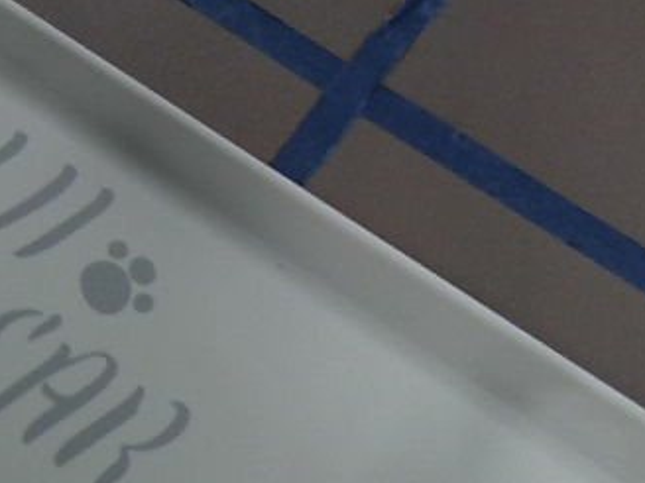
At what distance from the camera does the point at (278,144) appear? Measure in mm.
Roughly 207 mm.
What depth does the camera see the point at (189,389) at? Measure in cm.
It's 18.3 cm away.
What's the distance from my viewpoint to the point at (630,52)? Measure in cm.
22.8 cm or so.
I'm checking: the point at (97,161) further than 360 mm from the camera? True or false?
false
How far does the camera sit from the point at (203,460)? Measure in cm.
It's 17.8 cm away.
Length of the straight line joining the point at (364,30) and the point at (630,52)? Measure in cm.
6.5 cm or so.
